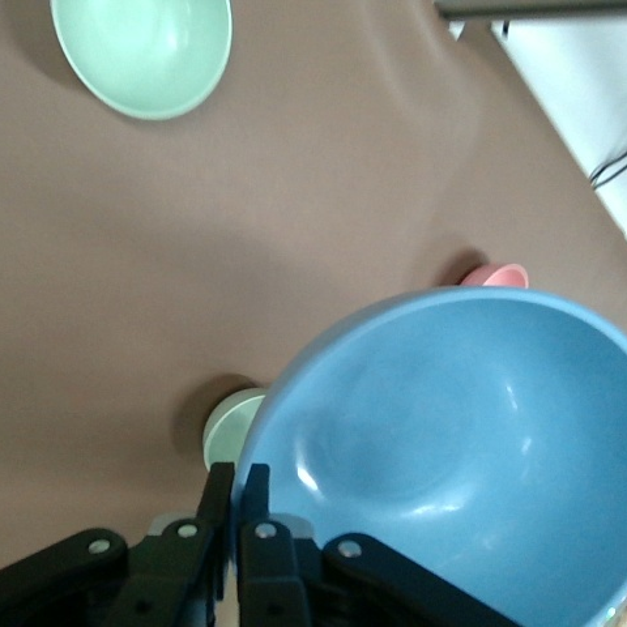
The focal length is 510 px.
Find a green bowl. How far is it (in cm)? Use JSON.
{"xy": [152, 58], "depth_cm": 42.0}
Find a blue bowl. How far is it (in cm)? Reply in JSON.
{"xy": [477, 427], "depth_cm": 18.2}
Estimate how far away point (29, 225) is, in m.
0.438
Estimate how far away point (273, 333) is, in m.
0.629
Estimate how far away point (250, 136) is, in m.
0.507
